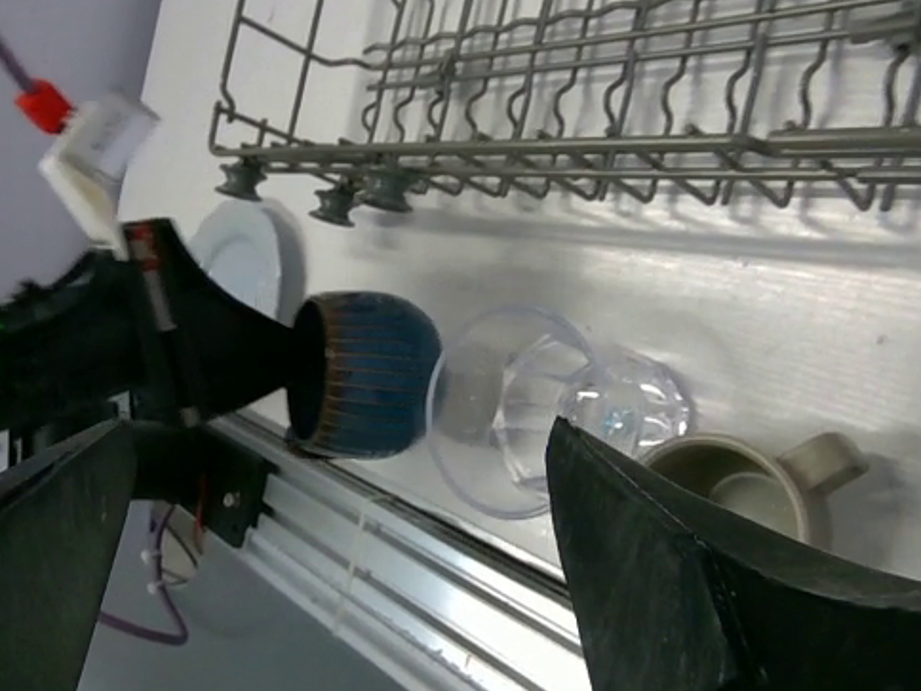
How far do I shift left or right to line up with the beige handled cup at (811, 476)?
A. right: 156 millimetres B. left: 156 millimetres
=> A.
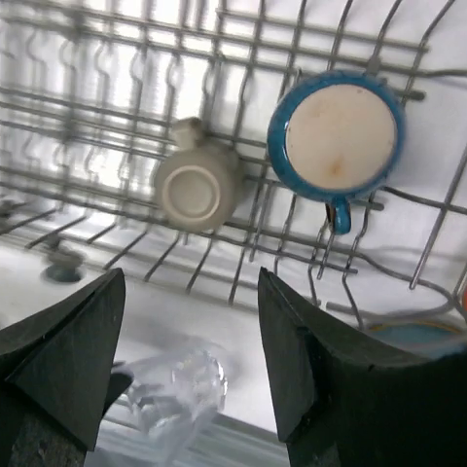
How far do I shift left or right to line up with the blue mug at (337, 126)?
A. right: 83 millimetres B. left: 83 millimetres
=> A.
